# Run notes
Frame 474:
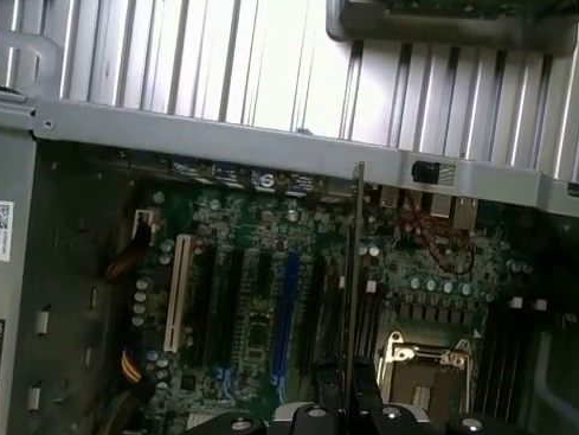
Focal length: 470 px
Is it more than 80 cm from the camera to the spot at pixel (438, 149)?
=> No.
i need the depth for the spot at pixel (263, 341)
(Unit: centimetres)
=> 35.6 cm.
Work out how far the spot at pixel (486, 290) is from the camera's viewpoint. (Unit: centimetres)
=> 36.2 cm.
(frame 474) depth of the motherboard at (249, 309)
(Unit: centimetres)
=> 35.5 cm.
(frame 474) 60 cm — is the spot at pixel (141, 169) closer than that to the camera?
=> Yes.
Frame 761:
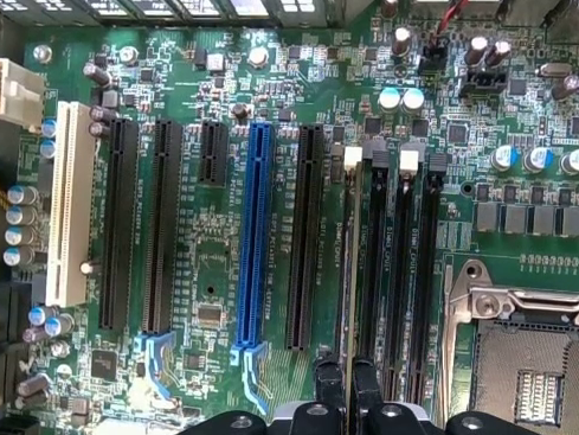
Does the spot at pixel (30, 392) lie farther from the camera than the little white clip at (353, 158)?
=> Yes.
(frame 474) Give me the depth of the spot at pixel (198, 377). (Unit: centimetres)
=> 35.4 cm.
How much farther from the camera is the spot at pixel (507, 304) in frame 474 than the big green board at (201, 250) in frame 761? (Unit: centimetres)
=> 15.5 cm.
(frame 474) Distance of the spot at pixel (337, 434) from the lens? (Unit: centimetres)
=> 9.9 cm.
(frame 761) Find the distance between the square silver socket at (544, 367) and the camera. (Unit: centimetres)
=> 17.2 cm.
